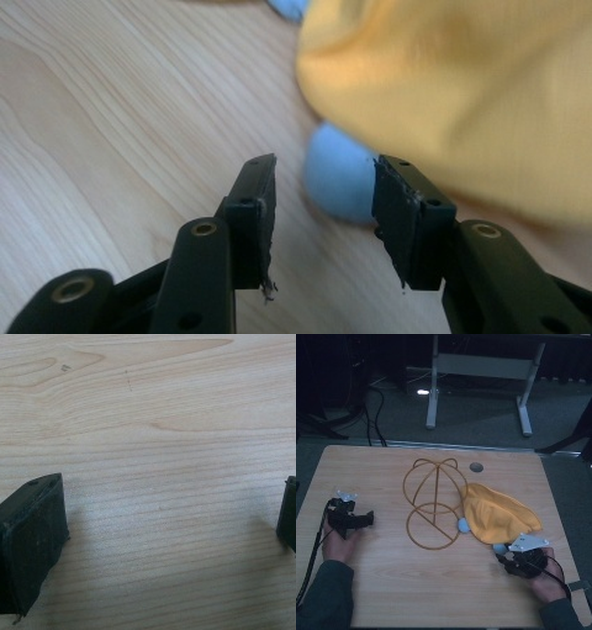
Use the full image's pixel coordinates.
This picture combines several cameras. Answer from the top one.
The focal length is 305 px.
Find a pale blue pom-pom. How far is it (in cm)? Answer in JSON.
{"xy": [338, 178], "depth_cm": 12.0}
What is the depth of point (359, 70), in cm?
15.6
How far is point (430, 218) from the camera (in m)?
0.07
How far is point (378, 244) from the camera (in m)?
0.13
